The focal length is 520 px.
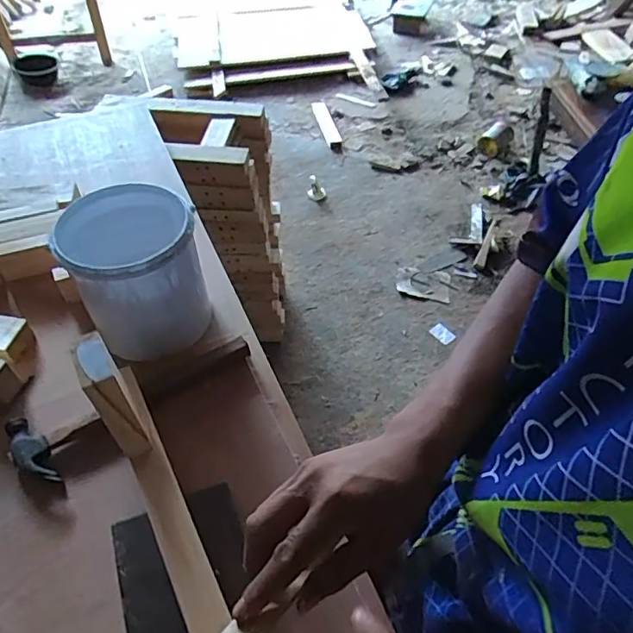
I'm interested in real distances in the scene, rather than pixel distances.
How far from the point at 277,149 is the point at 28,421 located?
2213mm

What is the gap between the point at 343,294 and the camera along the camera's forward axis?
1.97m

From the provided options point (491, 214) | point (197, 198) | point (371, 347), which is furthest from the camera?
point (491, 214)

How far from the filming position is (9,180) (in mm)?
1137

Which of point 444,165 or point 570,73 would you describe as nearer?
point 570,73

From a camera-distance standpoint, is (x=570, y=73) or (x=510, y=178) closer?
(x=570, y=73)

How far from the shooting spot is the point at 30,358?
2.572 ft

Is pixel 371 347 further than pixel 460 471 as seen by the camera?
Yes

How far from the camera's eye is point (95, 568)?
1.933ft

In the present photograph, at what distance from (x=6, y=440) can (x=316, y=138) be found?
2330mm

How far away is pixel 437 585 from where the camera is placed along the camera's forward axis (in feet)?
1.42

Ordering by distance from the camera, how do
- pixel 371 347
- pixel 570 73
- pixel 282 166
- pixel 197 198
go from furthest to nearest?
pixel 282 166
pixel 570 73
pixel 371 347
pixel 197 198

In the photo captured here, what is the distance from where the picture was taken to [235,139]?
1.34 meters

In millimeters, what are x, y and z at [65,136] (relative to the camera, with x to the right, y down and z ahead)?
(-600, -429, 1247)

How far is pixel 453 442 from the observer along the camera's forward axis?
14.88 inches

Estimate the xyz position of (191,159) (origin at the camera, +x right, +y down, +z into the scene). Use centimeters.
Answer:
(-30.0, -37.7, 125.7)

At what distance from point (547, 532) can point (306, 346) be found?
156.4 centimetres

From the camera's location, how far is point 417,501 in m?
0.36

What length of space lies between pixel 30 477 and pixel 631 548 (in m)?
0.65

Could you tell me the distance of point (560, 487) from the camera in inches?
10.02

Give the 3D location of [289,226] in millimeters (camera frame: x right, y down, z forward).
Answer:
(-116, -384, 2226)

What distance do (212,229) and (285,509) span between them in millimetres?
1130

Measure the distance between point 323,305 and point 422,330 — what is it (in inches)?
14.48
